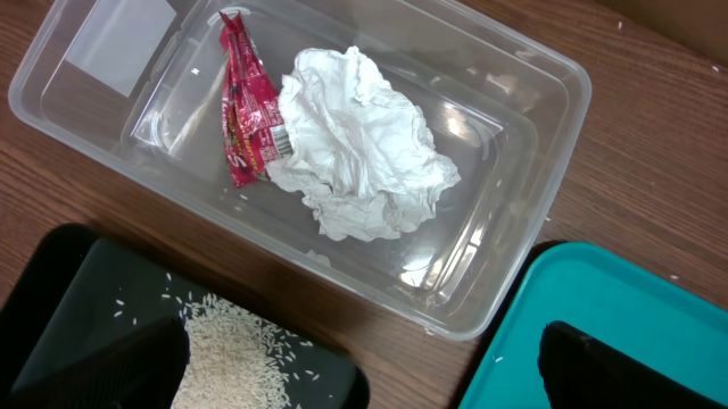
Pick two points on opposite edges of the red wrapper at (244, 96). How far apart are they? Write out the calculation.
Physical size ≈ 4.3 cm
Opposite edges: (223, 101), (275, 89)
Size in pixels = √((275 - 223)² + (101 - 89)²) = 53 px
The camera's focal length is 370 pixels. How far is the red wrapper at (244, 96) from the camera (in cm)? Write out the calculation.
Depth = focal length × physical size / size in pixels = 370 × 4.3 / 53 = 30.0 cm
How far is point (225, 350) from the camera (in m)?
0.305
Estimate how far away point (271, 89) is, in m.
0.307
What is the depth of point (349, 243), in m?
0.315
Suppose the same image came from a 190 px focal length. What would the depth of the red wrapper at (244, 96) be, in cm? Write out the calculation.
Depth = focal length × physical size / size in pixels = 190 × 4.3 / 53 = 15.4 cm
